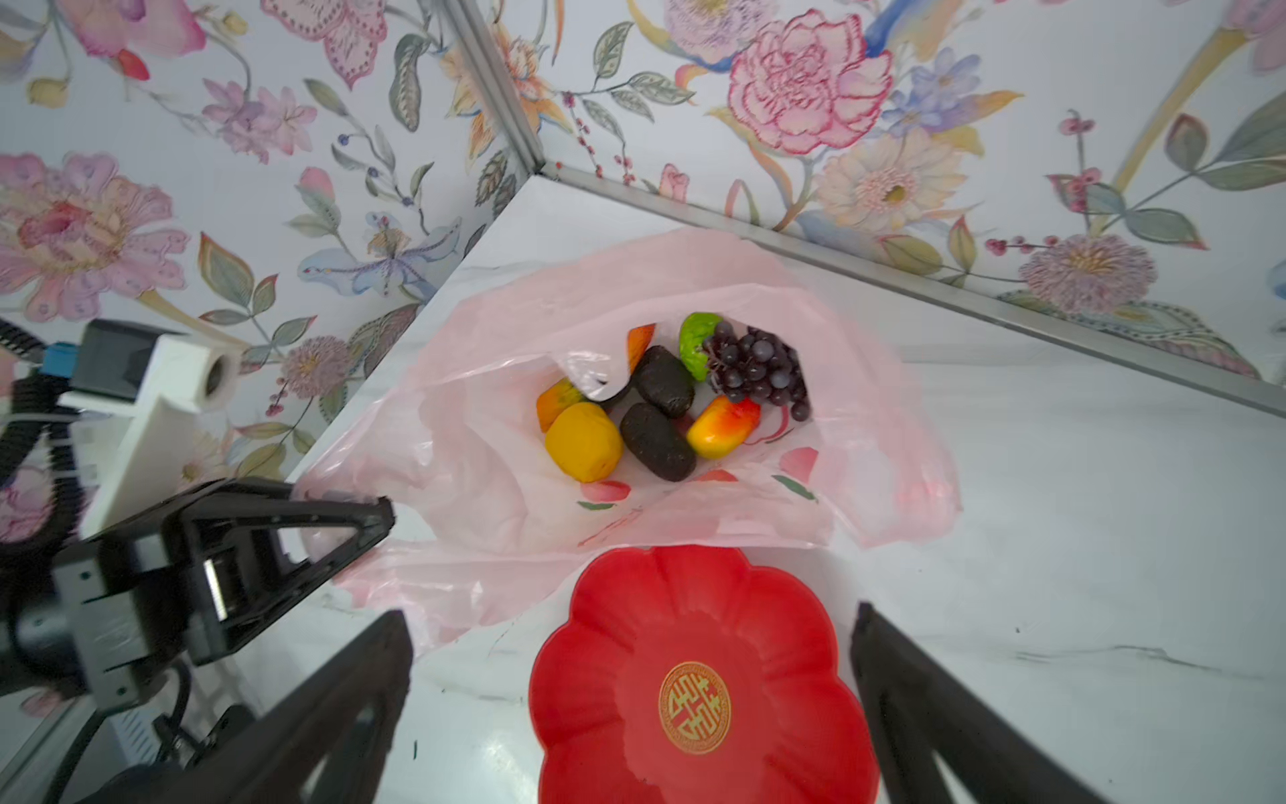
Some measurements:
[request] width of the dark rough avocado @ (663, 380)? Answer in a sentence.
[reply] A gripper closing on the dark rough avocado @ (663, 380) needs an opening of about 0.069 m.
[request] how wide the lemon @ (583, 439) is? Answer in a sentence.
[reply] From the image, the width of the lemon @ (583, 439) is estimated at 0.066 m.
[request] How much distance separates the camera from the lemon @ (583, 439)? Answer in a sentence.
[reply] The lemon @ (583, 439) has a depth from the camera of 0.437 m.
[request] Which is the far one, the dark rough avocado @ (663, 380) or the red flower-shaped plate? Answer in a sentence.
[reply] Between the dark rough avocado @ (663, 380) and the red flower-shaped plate, the more distant from the lens is the dark rough avocado.
